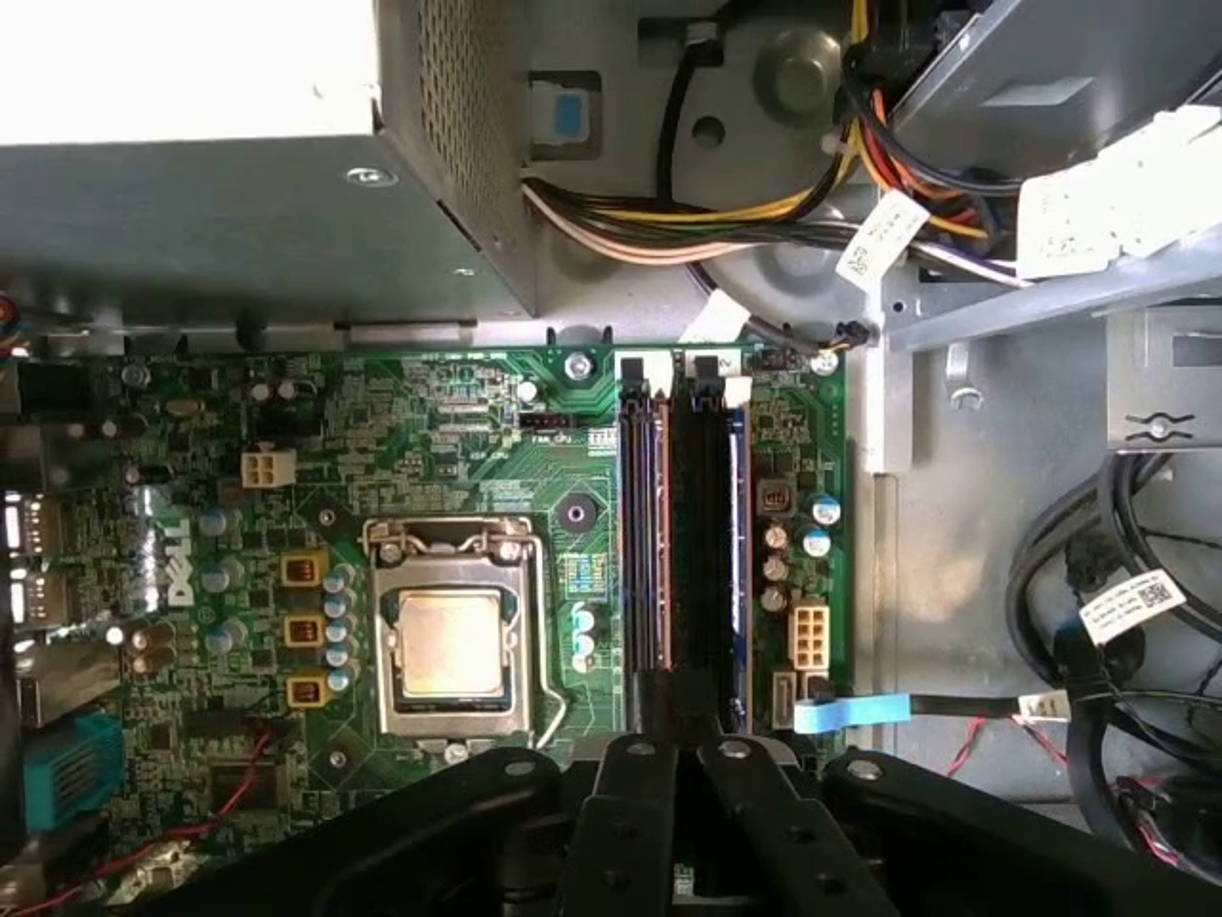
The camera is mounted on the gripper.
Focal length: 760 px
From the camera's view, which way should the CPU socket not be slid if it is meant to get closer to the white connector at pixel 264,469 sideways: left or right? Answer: Right.
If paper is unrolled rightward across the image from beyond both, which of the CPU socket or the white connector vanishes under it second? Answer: The CPU socket.
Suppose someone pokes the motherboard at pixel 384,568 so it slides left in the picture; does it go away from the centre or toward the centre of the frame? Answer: Away from the centre.
